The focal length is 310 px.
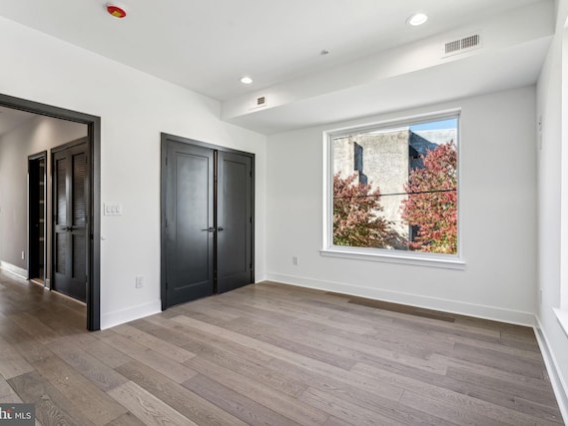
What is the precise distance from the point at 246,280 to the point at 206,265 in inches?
33.9

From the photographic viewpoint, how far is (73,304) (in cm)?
387

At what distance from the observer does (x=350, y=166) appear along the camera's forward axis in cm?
452

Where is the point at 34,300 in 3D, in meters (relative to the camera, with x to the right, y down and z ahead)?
(-3.24, 1.14, 3.99)

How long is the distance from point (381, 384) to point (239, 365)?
1.04m

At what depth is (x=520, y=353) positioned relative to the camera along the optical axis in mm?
2498

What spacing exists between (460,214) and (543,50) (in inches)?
67.1

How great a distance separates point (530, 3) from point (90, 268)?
173 inches

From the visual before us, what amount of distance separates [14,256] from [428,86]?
7227 millimetres

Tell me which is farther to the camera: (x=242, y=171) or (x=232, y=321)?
(x=242, y=171)

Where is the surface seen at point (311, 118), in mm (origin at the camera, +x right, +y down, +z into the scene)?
(386, -1309, 4217)

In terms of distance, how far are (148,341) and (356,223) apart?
3.01m

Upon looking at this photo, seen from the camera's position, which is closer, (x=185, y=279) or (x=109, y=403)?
(x=109, y=403)

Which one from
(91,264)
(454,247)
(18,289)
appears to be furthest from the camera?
(18,289)

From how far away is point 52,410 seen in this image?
71.2 inches

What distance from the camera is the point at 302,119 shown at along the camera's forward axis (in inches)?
168

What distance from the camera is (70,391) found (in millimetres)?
2000

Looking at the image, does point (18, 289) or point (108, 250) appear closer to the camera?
point (108, 250)

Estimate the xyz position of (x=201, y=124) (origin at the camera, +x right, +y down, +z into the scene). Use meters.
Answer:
(-1.11, -1.20, 4.12)

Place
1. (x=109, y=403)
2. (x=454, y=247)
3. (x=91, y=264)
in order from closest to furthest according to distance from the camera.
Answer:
1. (x=109, y=403)
2. (x=91, y=264)
3. (x=454, y=247)

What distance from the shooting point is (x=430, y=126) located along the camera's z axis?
380cm

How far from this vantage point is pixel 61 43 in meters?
2.82

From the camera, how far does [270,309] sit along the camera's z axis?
12.0ft
